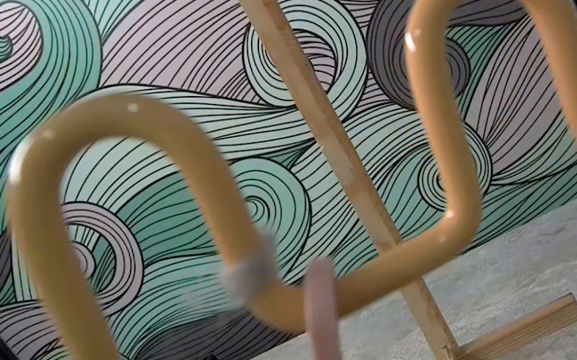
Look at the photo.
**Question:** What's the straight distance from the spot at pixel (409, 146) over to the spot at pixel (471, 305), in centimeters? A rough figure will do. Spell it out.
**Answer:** Twenty-three centimetres

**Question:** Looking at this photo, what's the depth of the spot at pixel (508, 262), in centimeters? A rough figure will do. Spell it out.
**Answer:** Fifty-eight centimetres

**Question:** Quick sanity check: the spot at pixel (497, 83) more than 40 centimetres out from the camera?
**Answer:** Yes

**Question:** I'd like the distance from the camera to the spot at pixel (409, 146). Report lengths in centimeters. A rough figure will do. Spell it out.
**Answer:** Seventy centimetres

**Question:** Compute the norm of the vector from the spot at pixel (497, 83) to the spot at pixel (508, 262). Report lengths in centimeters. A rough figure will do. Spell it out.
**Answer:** Twenty-three centimetres

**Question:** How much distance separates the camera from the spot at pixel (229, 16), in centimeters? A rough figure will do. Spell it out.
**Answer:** Sixty-nine centimetres

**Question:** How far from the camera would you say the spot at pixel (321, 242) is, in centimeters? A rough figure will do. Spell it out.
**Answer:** Seventy-eight centimetres

